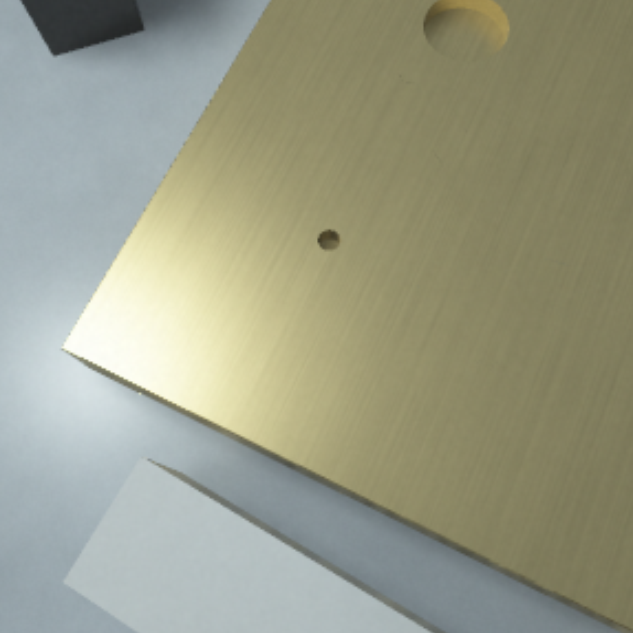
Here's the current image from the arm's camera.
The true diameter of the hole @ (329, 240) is 0.7cm.
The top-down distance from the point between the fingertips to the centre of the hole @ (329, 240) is 10.5cm.
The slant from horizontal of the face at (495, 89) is 0°.
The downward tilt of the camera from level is 72°.
